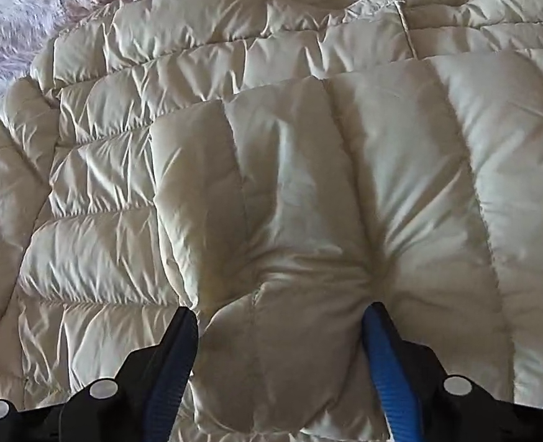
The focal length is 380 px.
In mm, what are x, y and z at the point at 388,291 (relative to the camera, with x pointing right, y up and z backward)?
(42, -25, -130)

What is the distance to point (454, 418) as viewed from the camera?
6.6 cm

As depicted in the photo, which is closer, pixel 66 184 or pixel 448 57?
pixel 448 57

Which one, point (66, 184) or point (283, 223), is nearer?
point (283, 223)

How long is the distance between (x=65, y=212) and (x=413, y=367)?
20.0 centimetres

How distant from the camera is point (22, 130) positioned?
220mm

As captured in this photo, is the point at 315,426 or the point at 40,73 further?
the point at 40,73

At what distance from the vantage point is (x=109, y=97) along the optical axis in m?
0.205

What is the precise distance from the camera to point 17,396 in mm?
179

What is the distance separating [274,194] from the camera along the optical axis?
0.472ft

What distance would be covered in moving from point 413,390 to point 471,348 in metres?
0.051

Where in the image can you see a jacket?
[281,310]

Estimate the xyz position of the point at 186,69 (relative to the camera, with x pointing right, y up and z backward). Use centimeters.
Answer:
(-4.5, 8.0, -18.8)

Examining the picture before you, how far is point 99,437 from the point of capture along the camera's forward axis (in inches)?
2.44

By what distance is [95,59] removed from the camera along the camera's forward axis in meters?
0.209

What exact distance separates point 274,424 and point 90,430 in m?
0.072

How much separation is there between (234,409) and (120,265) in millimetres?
104

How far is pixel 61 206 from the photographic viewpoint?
204mm
